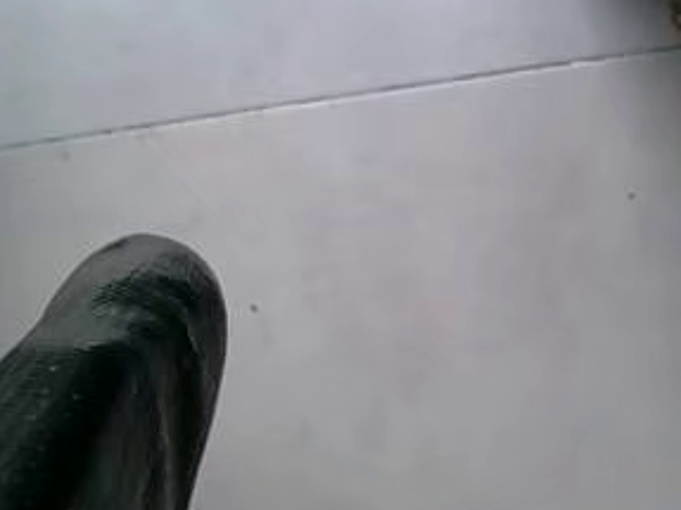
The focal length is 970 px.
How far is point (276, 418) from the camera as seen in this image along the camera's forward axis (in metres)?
0.711

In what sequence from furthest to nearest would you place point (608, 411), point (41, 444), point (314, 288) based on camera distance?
point (314, 288) → point (608, 411) → point (41, 444)

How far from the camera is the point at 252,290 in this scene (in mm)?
708

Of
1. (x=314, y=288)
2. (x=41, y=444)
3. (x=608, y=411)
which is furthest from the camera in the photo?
(x=314, y=288)

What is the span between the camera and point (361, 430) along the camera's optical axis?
0.680 metres

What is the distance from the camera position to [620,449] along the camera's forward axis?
597 mm

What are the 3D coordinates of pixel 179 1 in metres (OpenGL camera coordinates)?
(-0.114, 0.182, -0.705)

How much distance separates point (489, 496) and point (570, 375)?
10.4 cm

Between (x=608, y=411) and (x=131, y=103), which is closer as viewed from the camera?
(x=608, y=411)

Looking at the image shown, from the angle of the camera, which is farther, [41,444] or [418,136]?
[418,136]

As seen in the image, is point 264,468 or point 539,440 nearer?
point 539,440

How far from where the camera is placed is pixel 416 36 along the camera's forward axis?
2.065 ft

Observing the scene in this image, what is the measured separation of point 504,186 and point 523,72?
7.4 centimetres

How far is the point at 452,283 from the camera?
638mm

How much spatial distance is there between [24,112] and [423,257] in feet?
1.157

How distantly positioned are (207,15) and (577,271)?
1.052ft

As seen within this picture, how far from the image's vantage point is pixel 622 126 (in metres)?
0.578

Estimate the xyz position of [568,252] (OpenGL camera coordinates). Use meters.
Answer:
(0.147, 0.001, -0.601)

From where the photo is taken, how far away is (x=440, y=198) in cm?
63.5

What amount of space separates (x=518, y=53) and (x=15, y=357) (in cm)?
56.0

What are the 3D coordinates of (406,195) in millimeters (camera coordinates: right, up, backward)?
(46, 40, -646)

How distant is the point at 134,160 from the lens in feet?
2.433

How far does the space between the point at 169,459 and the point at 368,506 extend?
2.042 ft
